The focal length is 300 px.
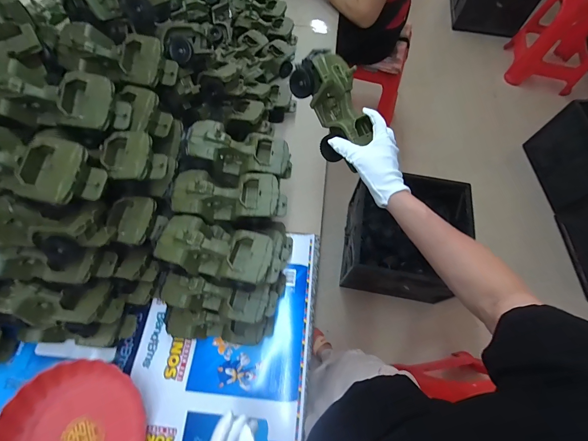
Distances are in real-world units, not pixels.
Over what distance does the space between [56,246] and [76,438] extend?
350mm

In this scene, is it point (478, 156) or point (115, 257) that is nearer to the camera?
point (115, 257)

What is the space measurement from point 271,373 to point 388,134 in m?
0.470

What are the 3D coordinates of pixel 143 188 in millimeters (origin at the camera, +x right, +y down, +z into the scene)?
(-249, -54, 488)

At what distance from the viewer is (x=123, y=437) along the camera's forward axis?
50.3cm

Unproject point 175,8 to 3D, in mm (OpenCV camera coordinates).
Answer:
(-357, -638, 886)

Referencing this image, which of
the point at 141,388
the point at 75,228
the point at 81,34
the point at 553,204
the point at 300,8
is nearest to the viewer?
the point at 75,228

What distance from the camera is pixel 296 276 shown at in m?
0.632

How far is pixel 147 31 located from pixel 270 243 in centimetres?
43.9

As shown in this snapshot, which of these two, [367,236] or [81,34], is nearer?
[81,34]

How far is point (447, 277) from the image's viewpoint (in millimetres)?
409

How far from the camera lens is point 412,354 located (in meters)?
1.230

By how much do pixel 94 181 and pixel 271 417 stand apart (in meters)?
0.477

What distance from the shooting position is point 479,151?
1.495 m

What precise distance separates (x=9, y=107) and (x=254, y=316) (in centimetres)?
44.8

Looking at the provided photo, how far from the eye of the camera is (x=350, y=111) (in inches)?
18.29

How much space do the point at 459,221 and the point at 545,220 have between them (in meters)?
0.596

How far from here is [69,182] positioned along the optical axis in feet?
1.168

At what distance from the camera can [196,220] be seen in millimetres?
471

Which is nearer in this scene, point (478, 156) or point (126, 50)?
point (126, 50)

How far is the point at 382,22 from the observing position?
1.053 meters

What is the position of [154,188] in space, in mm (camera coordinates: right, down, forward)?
(-236, -53, 501)

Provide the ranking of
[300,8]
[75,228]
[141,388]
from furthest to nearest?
[300,8] → [141,388] → [75,228]
